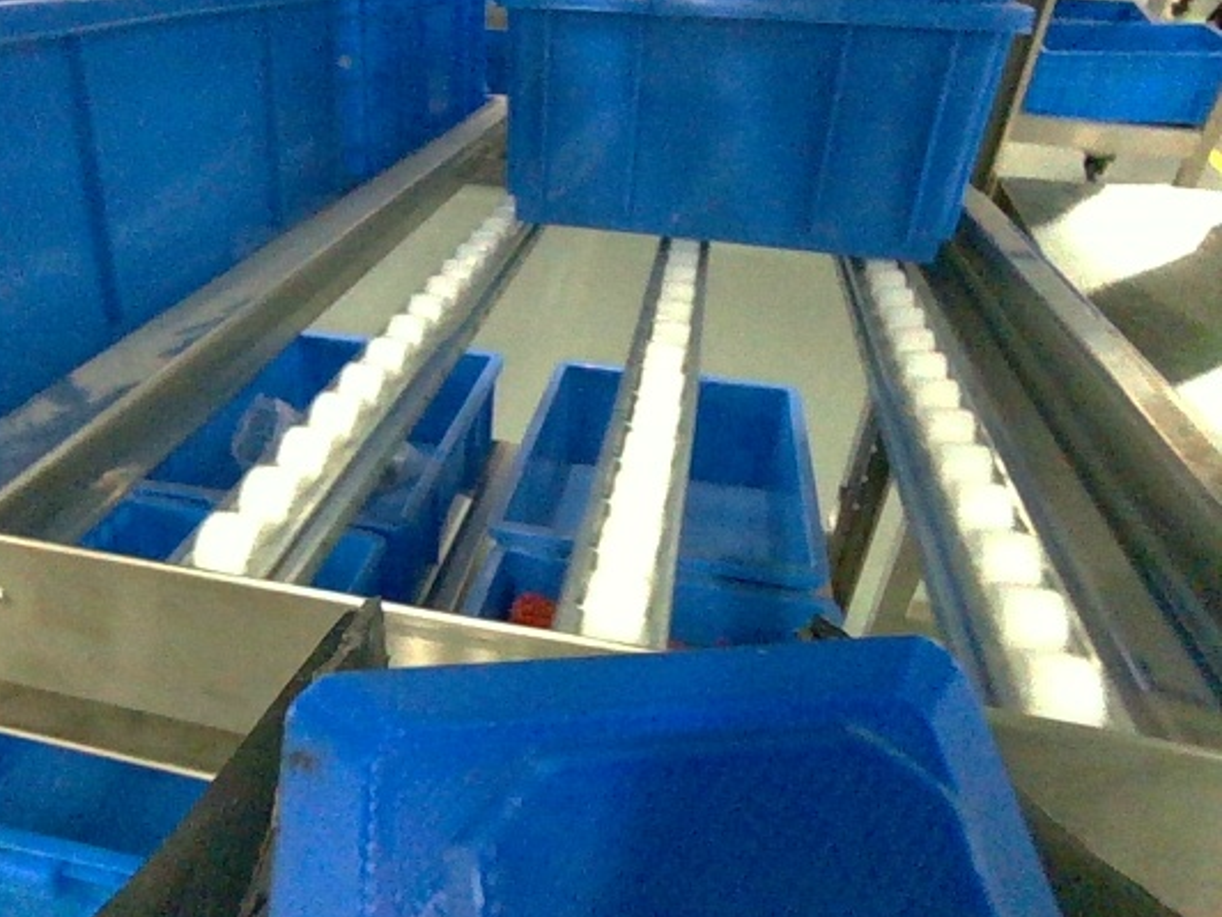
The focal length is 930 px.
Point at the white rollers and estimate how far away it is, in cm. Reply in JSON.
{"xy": [639, 495], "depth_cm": 38.7}
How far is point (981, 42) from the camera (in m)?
0.587
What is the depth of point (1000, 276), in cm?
61.7
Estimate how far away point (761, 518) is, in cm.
123.9
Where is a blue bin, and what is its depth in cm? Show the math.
Location: (766, 81)
Endpoints: (511, 67), (1002, 67)
Apparent size = 1002 - 511 = 491 px
Actual size ≈ 32.4 cm
Distance from the camera = focal length * actual size / apparent size = 930 * 32.4 / 491 = 61.4 cm
